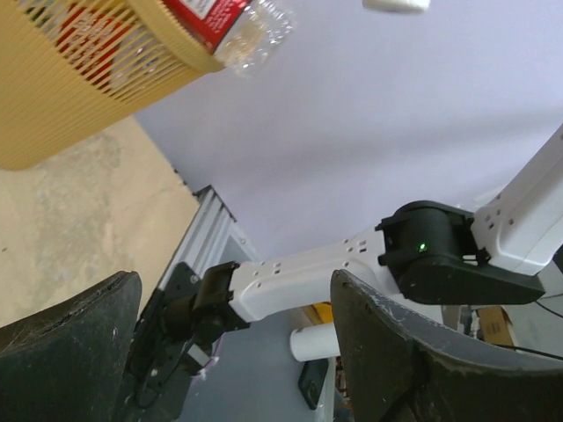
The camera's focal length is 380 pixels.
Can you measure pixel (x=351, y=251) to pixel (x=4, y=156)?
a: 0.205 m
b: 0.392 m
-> b: 0.392 m
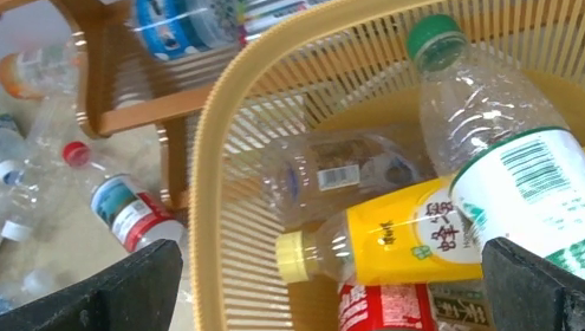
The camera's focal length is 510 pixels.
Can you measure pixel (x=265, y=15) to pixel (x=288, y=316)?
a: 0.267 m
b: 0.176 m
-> a: 0.267 m
